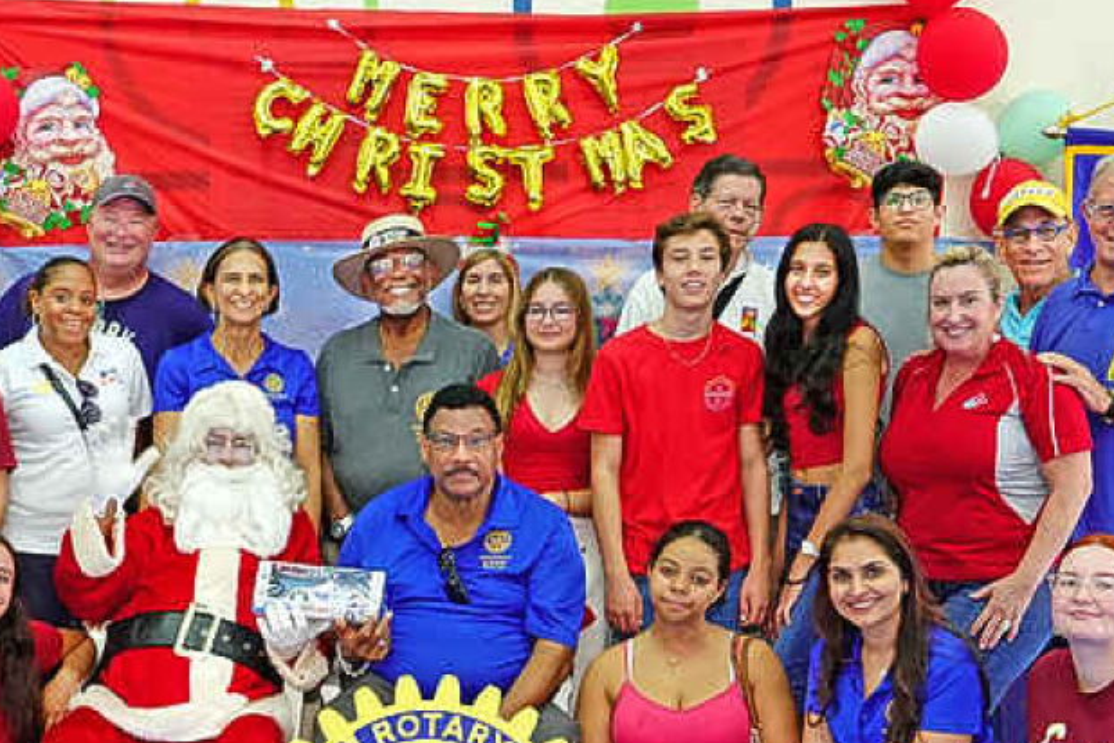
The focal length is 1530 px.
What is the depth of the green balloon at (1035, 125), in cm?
516.4
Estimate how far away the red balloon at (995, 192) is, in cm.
511.3
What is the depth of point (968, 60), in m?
5.039
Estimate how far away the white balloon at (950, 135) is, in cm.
503.1
